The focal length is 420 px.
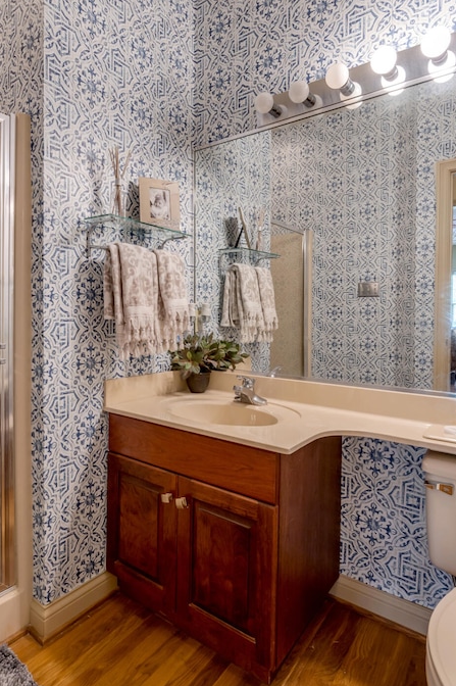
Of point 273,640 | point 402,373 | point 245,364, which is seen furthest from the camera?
point 245,364

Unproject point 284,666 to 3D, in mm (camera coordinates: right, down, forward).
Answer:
(169, 1022, 1510)

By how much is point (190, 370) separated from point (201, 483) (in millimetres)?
602

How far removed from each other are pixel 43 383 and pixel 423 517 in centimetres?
140

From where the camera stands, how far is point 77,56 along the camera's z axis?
4.73 ft

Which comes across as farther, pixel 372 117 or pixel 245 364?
pixel 245 364

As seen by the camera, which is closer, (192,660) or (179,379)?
(192,660)

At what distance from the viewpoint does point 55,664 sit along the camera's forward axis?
1458 mm

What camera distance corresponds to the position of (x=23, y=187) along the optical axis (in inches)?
56.2

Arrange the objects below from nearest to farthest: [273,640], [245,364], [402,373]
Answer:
[273,640]
[402,373]
[245,364]

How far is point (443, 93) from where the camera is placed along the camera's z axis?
1.42 metres

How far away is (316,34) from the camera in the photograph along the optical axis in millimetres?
1643

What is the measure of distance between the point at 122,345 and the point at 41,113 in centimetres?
87

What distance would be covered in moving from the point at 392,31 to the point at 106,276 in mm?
1384

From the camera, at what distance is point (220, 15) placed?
190 cm

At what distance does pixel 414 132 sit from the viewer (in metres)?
1.48

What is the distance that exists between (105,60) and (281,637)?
82.7 inches

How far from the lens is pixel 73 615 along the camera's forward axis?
1640 millimetres

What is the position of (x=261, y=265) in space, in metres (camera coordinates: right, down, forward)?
(0.15, -0.36, 1.91)

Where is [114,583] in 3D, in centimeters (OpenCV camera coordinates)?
(-46, 95, 179)

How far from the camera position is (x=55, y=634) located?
1.57 m

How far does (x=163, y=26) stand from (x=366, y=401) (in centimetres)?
188
